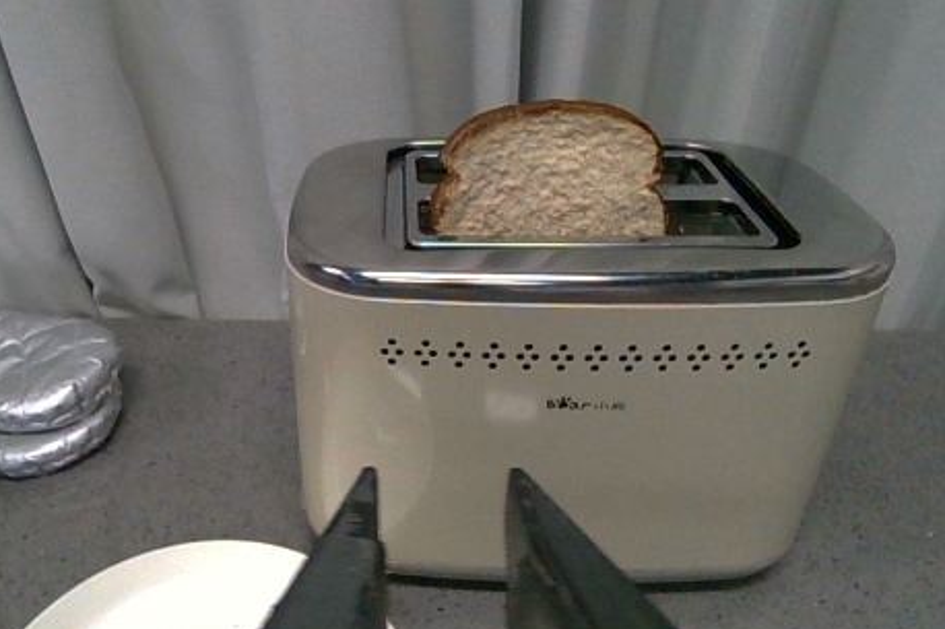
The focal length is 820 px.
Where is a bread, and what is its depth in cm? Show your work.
Pixel: (551, 174)
Edges: (441, 177), (663, 168)
Apparent size = √((663 − 441)² + (177 − 168)²) = 222 px
Actual size ≈ 9.2 cm
Depth = focal length × actual size / apparent size = 820 × 9.2 / 222 = 34.0 cm
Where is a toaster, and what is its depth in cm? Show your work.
Pixel: (584, 378)
Edges: (295, 359), (858, 364)
Apparent size = √((858 − 295)² + (364 − 359)²) = 563 px
Actual size ≈ 23.2 cm
Depth = focal length × actual size / apparent size = 820 × 23.2 / 563 = 33.8 cm
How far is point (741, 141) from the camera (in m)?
0.539
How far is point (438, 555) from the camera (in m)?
0.388
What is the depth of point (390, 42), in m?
0.513
